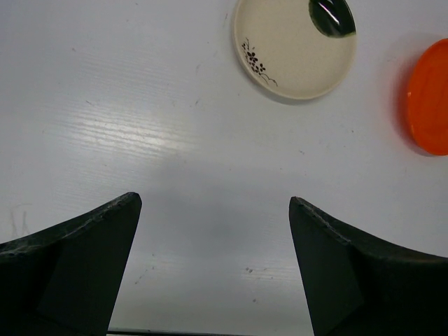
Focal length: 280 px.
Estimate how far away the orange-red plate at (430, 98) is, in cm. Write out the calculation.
True size ≈ 13.3 cm
Edges: (427, 50), (427, 151)
Size in pixels = 151 − 50 = 101 px
Distance from the camera = focal length × true size ÷ size in pixels = 280 × 13.3 ÷ 101 = 36.9 cm
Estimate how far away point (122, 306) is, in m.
0.306
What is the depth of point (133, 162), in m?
0.302
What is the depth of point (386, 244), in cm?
8.3
